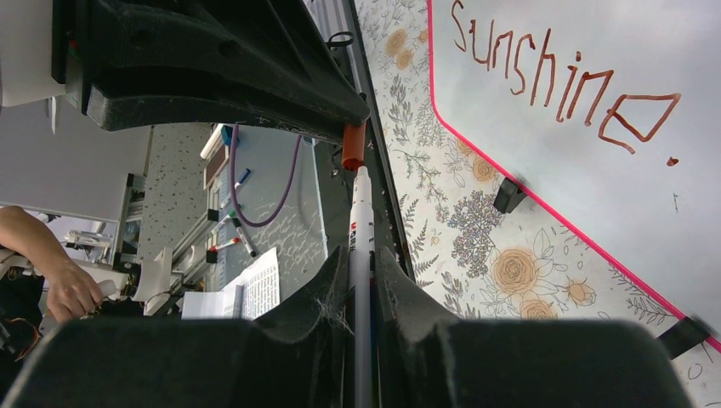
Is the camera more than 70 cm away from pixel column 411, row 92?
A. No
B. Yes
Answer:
A
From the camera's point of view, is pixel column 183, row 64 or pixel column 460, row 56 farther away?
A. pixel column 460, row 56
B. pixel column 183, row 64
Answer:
A
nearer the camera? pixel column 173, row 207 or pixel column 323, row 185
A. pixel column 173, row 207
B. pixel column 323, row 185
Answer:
B
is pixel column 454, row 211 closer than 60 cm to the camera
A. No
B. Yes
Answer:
B
